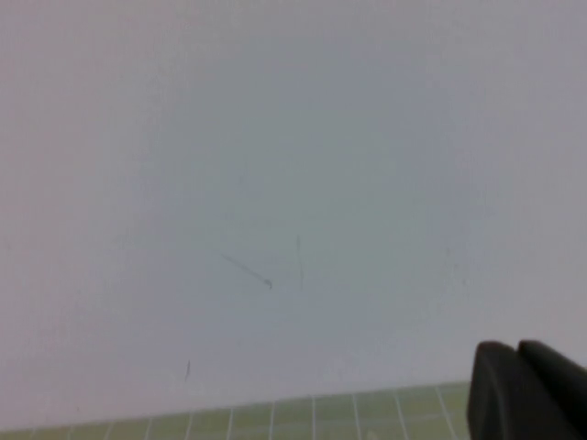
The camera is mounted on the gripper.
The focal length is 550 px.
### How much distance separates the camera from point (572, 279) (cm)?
56.7 cm

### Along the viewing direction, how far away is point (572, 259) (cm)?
55.9 cm

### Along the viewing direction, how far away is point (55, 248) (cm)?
56.3 cm

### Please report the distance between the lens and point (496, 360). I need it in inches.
4.0 in

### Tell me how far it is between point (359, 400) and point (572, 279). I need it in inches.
10.1 in

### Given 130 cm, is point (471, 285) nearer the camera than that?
yes

